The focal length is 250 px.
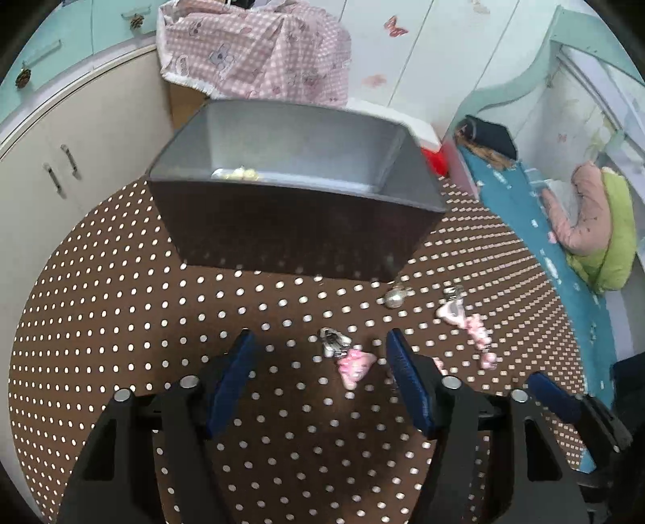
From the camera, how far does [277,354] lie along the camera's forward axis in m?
0.125

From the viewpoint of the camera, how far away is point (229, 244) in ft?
0.406

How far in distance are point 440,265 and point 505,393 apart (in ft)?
0.375

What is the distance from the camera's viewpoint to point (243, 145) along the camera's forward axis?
166 mm

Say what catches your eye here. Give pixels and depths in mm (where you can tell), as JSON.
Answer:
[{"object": "white cabinet", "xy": [61, 161]}, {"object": "pink character clip", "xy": [351, 363], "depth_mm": 125}, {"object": "dark grey open box", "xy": [298, 226], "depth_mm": 113}, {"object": "brown polka-dot table", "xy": [121, 323], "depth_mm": 111}, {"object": "pearl earring", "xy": [395, 298], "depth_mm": 146}]

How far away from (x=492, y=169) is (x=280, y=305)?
132.7 centimetres

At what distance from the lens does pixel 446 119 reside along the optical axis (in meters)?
1.134

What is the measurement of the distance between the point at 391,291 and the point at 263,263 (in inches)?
3.11

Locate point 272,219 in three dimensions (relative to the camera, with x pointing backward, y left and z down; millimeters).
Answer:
(-109, 23, -23)

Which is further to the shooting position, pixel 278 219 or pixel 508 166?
pixel 508 166

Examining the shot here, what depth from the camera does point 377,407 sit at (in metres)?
0.118

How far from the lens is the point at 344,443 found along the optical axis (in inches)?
4.14

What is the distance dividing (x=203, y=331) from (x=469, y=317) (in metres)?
0.172

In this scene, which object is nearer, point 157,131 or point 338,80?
point 157,131

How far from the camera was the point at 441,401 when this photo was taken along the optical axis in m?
0.068

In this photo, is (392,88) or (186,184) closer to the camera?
(186,184)

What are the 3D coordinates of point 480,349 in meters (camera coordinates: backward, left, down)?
(-0.145, -0.111, 0.056)

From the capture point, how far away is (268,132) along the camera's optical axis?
0.158 metres
